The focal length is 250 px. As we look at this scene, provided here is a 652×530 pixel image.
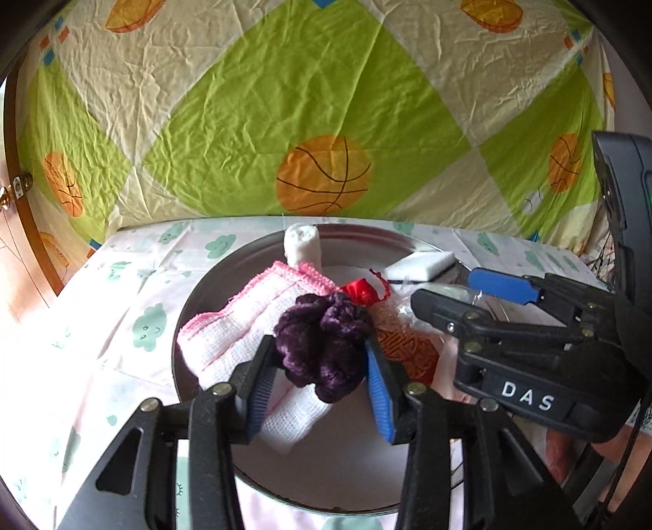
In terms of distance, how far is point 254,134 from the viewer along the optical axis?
30.2 cm

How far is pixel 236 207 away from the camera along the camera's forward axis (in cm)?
39.2

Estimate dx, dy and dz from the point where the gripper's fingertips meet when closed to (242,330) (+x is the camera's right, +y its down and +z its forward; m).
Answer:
(-0.046, -0.003, 0.015)

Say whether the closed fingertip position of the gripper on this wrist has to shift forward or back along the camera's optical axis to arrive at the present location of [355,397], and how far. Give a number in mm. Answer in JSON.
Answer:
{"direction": "forward", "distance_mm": 50}

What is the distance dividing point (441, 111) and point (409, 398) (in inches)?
15.17

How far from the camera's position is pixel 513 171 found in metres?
0.35

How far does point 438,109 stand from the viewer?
273 mm

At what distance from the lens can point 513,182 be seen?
1.190ft

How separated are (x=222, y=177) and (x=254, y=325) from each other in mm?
294

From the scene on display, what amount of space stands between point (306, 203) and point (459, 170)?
275 mm

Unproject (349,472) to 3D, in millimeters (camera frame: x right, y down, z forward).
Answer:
(21, 134, 134)

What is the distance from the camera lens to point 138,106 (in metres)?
0.24

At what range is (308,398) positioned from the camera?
0.13 metres

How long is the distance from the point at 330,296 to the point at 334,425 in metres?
0.10

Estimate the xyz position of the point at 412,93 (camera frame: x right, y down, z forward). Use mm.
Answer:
(131, -261, 260)

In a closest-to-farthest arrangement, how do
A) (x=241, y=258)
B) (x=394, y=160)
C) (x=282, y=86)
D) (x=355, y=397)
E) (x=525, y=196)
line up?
1. (x=355, y=397)
2. (x=241, y=258)
3. (x=282, y=86)
4. (x=394, y=160)
5. (x=525, y=196)

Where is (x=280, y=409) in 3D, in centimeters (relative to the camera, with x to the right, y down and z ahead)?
(-2.2, 7.5, 12.7)

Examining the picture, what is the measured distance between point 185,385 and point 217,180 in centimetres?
31.9

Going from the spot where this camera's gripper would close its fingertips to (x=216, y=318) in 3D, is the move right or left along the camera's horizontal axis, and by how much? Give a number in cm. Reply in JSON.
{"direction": "left", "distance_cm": 6.6}

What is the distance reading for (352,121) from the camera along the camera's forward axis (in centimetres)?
29.4

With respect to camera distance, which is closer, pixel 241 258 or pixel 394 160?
pixel 241 258

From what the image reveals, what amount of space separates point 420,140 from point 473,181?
0.485 feet

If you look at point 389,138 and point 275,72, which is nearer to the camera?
point 275,72

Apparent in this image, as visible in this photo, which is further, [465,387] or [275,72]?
[275,72]

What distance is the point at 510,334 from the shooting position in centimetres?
7.9

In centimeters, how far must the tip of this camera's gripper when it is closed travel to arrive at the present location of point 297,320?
2.2

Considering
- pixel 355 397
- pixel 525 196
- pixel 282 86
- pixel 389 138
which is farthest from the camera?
pixel 525 196
